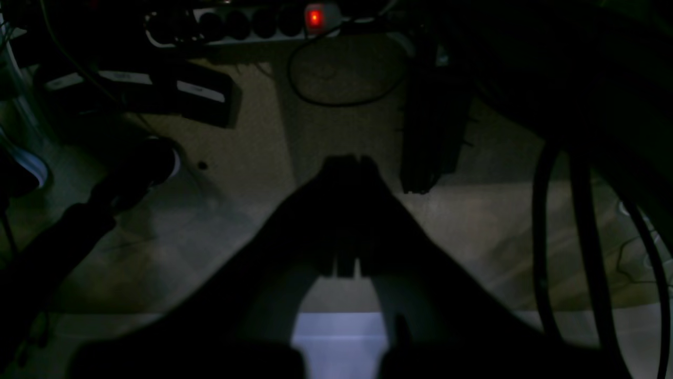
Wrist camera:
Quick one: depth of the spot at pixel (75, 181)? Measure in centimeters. about 78.0 centimeters
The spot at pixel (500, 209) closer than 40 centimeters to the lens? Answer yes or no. no
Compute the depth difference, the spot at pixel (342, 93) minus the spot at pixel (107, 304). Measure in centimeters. about -51.9 centimeters
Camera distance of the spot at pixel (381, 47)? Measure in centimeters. about 56.0 centimeters
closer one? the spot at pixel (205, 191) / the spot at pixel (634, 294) the spot at pixel (205, 191)
